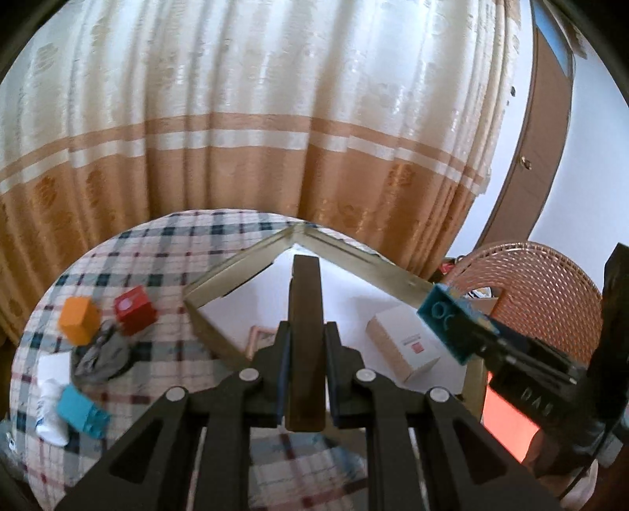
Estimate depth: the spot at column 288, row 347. 10.3 cm, roughly.
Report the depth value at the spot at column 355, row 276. Its depth is about 32.3 cm.
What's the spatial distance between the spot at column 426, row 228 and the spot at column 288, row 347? Close to 69.1 cm.
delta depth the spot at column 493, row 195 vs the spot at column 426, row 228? by 23.9 cm
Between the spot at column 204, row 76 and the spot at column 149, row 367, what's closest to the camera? Should be the spot at column 149, row 367.
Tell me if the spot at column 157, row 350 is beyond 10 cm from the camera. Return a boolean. True
